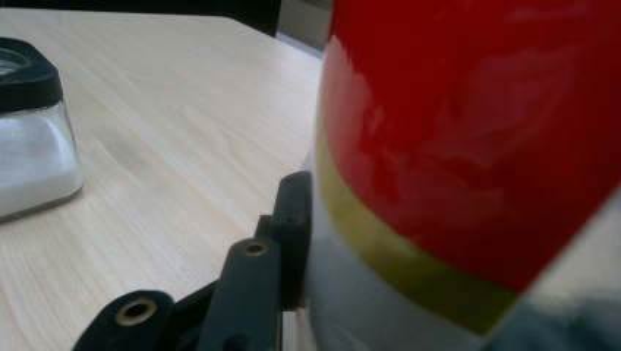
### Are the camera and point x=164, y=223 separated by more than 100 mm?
Yes.

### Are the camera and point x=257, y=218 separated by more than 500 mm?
No.

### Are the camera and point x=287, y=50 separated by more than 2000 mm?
No.

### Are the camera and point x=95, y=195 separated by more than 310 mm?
No.

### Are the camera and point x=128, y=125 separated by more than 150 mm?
Yes.

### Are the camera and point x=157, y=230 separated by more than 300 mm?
No.

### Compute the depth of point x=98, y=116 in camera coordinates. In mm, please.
Roughly 302 mm.

